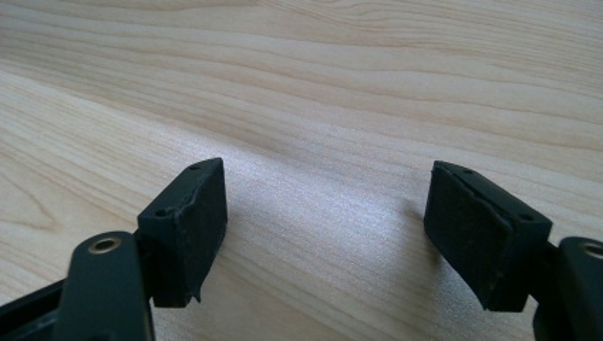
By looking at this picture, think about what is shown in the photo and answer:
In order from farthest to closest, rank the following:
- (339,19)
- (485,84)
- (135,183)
(339,19), (485,84), (135,183)

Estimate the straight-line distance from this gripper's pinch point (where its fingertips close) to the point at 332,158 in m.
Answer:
0.012

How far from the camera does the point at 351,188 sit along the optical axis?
11.1 centimetres

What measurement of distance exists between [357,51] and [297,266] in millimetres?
102

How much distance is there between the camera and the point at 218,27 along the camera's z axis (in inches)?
6.00

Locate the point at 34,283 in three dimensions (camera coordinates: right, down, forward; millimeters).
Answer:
(-82, 35, 95)

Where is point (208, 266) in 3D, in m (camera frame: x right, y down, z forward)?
(-0.023, 0.024, 0.078)

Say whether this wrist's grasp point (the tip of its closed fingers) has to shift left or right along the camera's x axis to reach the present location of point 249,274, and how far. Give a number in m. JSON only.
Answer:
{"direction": "left", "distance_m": 0.025}

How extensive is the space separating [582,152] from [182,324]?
0.510 feet

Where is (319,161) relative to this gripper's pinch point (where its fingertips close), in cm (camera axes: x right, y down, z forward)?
(-0.2, -1.0, 0.4)

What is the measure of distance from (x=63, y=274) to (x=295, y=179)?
80 millimetres

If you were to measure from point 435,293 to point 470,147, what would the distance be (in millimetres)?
59

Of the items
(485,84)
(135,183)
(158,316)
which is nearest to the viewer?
(158,316)

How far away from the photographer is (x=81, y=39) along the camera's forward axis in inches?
5.84

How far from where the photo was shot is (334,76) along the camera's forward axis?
137 mm

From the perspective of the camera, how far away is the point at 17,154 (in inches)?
4.62

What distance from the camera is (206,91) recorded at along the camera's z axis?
0.132 metres

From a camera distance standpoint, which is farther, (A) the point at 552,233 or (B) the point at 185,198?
(A) the point at 552,233

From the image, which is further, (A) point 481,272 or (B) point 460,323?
(B) point 460,323

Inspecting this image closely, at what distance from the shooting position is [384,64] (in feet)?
0.462

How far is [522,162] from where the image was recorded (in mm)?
117

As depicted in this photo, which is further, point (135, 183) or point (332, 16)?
point (332, 16)

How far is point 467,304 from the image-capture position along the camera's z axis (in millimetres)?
92

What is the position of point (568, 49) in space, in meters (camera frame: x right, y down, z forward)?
(0.128, -0.058, 0.147)

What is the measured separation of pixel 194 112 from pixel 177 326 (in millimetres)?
79

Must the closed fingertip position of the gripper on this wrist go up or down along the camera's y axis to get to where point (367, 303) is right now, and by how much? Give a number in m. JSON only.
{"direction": "down", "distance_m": 0.034}

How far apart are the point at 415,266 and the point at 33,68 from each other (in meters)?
0.180
